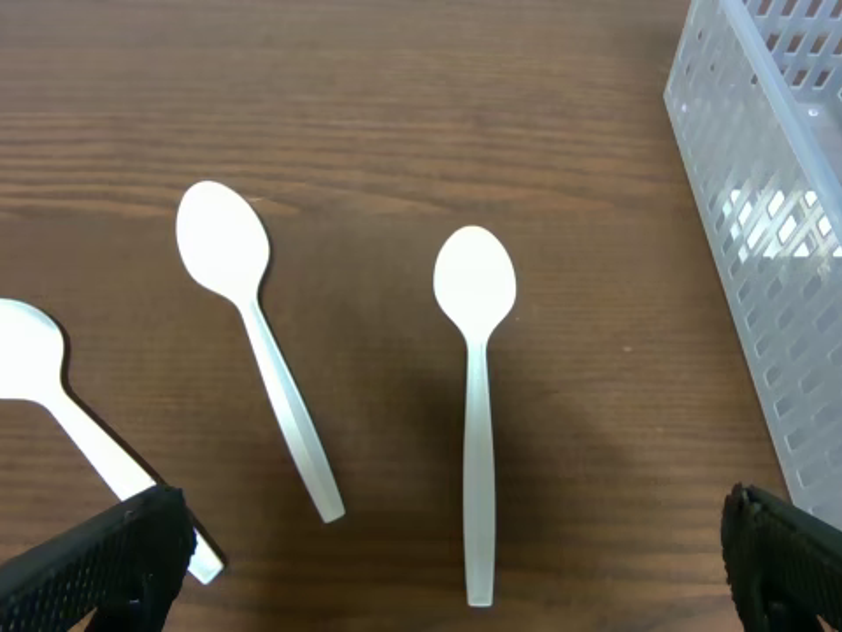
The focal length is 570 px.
How far forward must the end effector still travel before its fingertips come level with the white utensil @ (221,236)? A rough figure will do.
Roughly 18cm.
How far past the fingertips, in the pointing direction, is the white basket @ (837,97)? A rough figure will do.
Something like 29cm.
Need to know: does aligning with the white spoon @ (7,339) require a leftward move of the jaws? Yes or no?
yes
how much do we shift the wrist sideways to center the fingers on the white basket @ (837,97)
A rough figure will do.
Roughly 23cm right.
How should I move, left or right, to get my gripper in line with the white utensil @ (221,236)?
The white utensil @ (221,236)? left.
In the gripper frame, how far must I translate up or down so I'm aligned with the white basket @ (837,97)? A rough figure will do.
Target offset 4cm up.
